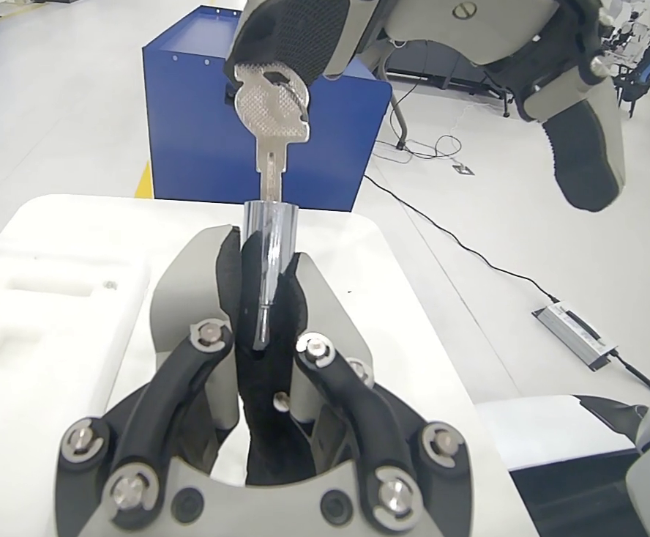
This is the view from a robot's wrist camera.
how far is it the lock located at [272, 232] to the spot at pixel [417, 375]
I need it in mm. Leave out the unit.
366
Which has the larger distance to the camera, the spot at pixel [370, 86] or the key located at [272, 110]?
spot at pixel [370, 86]
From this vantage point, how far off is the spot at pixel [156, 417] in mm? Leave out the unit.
67
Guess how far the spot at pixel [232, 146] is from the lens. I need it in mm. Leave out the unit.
600
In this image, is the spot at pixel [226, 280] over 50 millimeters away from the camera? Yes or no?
Yes
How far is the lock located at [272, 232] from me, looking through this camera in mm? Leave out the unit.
113
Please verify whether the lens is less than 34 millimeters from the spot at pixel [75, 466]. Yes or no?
No
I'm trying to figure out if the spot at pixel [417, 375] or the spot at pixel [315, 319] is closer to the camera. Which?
spot at pixel [315, 319]
